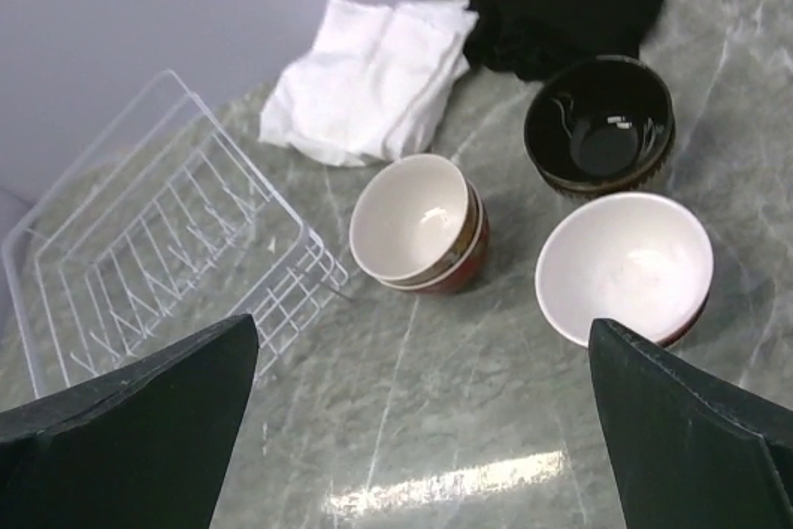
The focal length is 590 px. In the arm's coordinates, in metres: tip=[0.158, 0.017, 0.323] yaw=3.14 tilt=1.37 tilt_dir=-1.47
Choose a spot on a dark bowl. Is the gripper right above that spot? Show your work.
Dark bowl: pixel (599, 123)
Spot straight below the gripper: (643, 473)
Gap right in the picture ≈ 0.012 m (measured in the arm's xy plane; from this camera angle, the point appears left of the landing spot)
Gap up in the picture ≈ 0.271 m
Picture right, in the arm's axes = (cos(yaw), sin(yaw)) = (cos(3.14), sin(3.14)) = (-1.000, 0.002)
Picture up, in the arm's axes = (-sin(yaw), cos(yaw)) = (-0.002, -1.000)
Move = gap right * picture right + gap up * picture up = 0.012 * (-1.000, 0.002) + 0.271 * (-0.002, -1.000) = (-0.013, -0.271) m
Target = tip + move = (0.158, 0.017) + (-0.013, -0.271) = (0.145, -0.254) m
Length of the move = sqrt((-0.013)^2 + (-0.271)^2) = 0.271 m
Lined up (within 0.02 m)? 0.271 >= 0.02, so no
